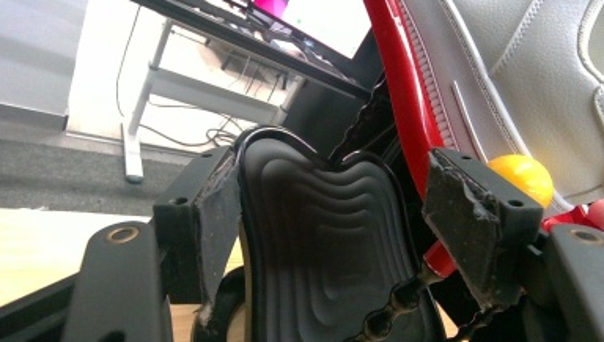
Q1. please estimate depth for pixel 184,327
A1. 39.4 cm

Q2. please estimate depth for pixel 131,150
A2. 161.4 cm

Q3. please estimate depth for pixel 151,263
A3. 6.4 cm

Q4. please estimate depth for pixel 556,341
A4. 6.1 cm

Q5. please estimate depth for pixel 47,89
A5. 142.7 cm

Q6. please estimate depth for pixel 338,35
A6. 191.3 cm

